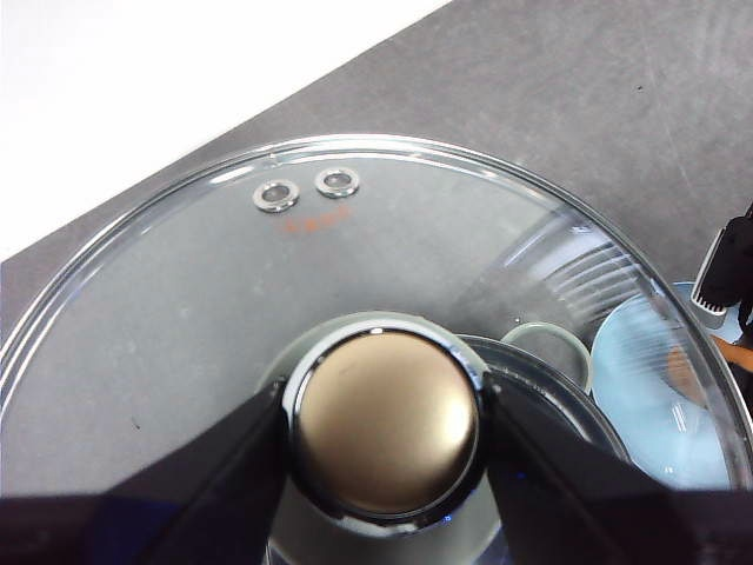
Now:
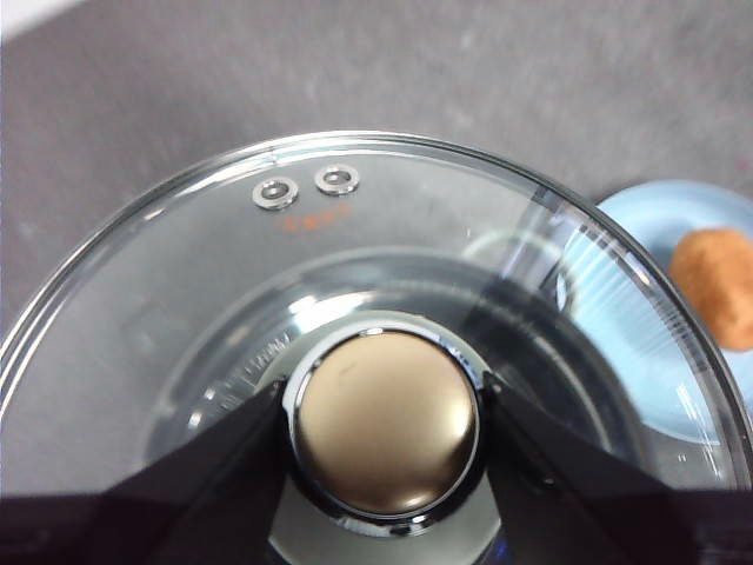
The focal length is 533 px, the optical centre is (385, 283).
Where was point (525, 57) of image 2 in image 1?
[571, 179]
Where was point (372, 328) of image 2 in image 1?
moved
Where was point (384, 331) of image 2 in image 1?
moved
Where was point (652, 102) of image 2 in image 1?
[680, 215]
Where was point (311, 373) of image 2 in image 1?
moved
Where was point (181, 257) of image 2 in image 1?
hidden
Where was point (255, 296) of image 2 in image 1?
hidden
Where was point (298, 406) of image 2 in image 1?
moved
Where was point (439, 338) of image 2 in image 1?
moved
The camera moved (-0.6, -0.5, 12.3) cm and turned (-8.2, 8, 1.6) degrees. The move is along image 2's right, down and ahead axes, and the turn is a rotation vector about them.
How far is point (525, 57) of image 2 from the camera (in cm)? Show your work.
In image 1: (571, 179)
Lens distortion: small
Without the rotation = (571, 179) rotated by (8.2, -8, -1.6) degrees = (492, 98)
Parallax in y = 98 - 57 = 41 px
Pixels from centre = 98 - 283 = -185 px
Depth = (focal length × move down - pixels from centre × move ahead) / parallax = (533 × (-0.5) - (-185) × 12.3) / 41 = (-266.5 - (-2275.5)) / 41 = 2009 / 41 = 49.0 cm
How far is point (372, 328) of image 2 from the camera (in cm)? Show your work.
In image 1: it moved, so can't triangulate
Depth ≈ 11.0 cm
